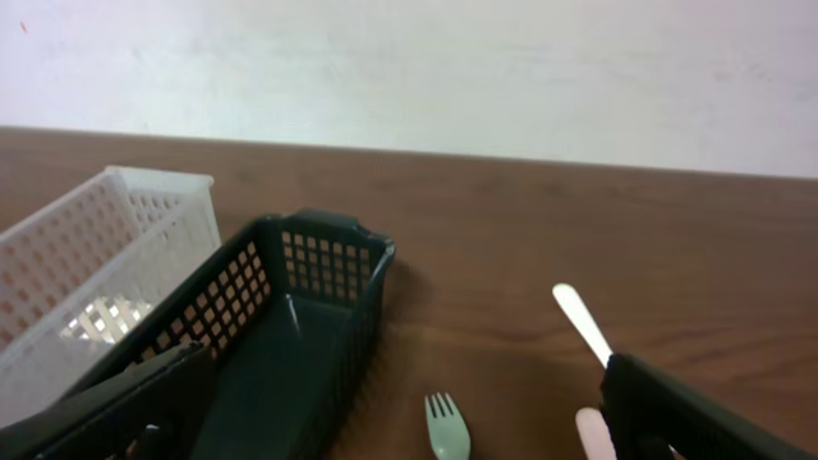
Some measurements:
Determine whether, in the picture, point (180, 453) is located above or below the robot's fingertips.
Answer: below
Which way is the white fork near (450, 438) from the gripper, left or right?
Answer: right
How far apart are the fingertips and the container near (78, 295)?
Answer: roughly 27 cm
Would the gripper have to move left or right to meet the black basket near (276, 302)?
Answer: left
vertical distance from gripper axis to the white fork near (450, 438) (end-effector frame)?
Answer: down: 17 cm
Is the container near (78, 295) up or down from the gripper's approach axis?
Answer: down
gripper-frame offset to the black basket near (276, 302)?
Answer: left: 12 cm, down: 14 cm, forward: 24 cm
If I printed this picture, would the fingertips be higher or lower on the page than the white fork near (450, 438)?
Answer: higher
